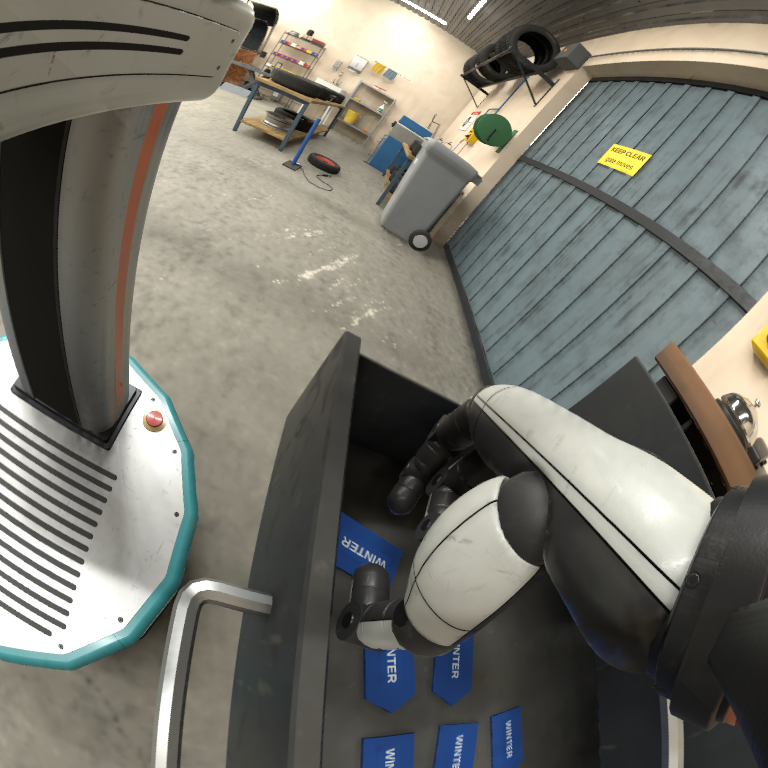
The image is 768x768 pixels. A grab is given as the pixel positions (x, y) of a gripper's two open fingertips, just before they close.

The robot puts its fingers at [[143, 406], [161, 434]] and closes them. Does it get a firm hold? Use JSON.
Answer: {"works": false, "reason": "blocked"}

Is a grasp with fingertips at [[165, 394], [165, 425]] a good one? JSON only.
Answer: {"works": false, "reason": "slips"}

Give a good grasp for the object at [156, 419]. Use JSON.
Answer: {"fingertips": [[154, 404], [154, 436]]}

